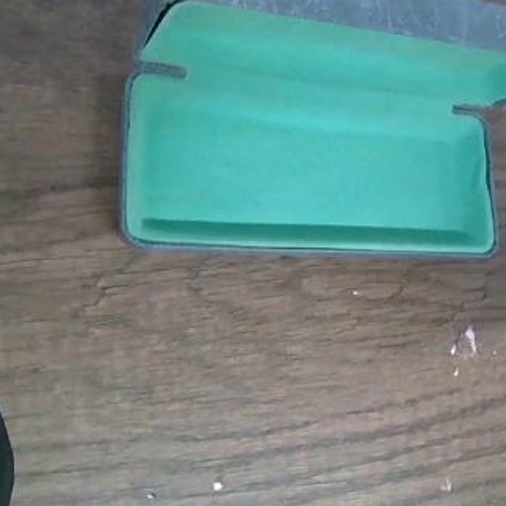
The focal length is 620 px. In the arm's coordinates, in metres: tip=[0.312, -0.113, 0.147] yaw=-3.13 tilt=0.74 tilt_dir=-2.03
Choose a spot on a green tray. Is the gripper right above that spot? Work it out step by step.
Green tray: at (285, 130)
Going straight down, the gripper lands at: (149, 388)
Gap right in the image ~ 0.052 m
Gap up in the image ~ 0.103 m
Image right, in the arm's axes = (cos(yaw), sin(yaw)) = (cos(-3.13), sin(-3.13)) = (-1.000, -0.012)
Image up, in the arm's axes = (-sin(yaw), cos(yaw)) = (0.012, -1.000)
Move = gap right * image right + gap up * image up = 0.052 * (-1.000, -0.012) + 0.103 * (0.012, -1.000) = (-0.051, -0.104) m
New position = tip + move = (0.312, -0.113) + (-0.051, -0.104) = (0.261, -0.217) m
Length of the move = sqrt((-0.051)**2 + (-0.104)**2) = 0.116 m
Lined up (within 0.02 m)? 0.116 >= 0.02, so no
